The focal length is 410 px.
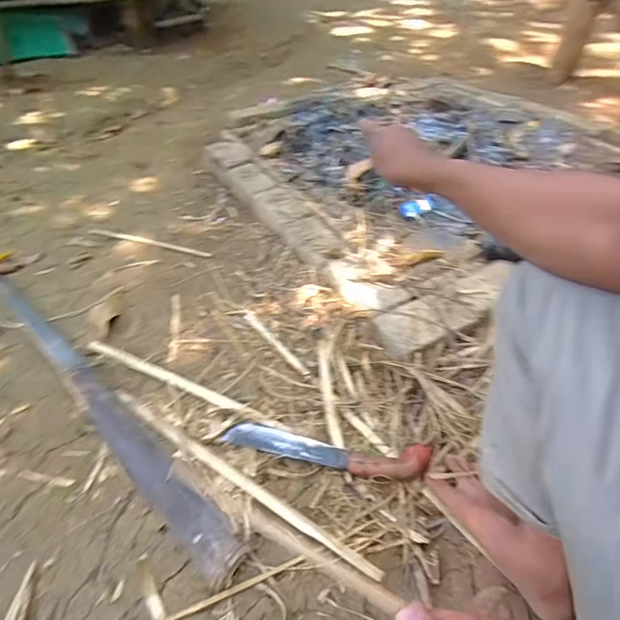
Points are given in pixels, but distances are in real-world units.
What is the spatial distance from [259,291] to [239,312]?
8.4cm

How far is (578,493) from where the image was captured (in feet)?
1.232

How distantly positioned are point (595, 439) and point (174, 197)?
1455 millimetres

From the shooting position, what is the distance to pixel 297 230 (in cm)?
113.0

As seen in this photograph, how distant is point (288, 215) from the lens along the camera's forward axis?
1186 mm

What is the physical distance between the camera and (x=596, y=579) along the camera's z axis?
35.0 centimetres

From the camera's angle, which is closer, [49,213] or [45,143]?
[49,213]

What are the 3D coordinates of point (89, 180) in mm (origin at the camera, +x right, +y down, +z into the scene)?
(-919, -539, 1692)

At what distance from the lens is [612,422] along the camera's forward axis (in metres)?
0.371

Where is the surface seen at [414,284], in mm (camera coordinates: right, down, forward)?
(247, -60, 955)

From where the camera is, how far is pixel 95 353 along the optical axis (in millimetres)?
912

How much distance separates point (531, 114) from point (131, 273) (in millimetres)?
1758

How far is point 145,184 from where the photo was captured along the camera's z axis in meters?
1.558

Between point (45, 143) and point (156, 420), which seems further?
point (45, 143)

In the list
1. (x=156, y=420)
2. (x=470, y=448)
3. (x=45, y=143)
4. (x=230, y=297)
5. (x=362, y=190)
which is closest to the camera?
(x=470, y=448)

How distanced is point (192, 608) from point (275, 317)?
1.874 feet

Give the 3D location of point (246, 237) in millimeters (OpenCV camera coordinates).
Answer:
(-189, -217, 1215)

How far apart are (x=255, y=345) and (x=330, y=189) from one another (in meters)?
0.704

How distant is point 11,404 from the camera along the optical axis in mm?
835

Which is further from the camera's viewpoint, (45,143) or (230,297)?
(45,143)

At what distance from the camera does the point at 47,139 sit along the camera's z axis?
2158mm

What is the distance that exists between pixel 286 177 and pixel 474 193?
106.6cm

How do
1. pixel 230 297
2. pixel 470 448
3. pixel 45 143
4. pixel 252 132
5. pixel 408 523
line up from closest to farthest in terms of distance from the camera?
pixel 408 523 < pixel 470 448 < pixel 230 297 < pixel 252 132 < pixel 45 143
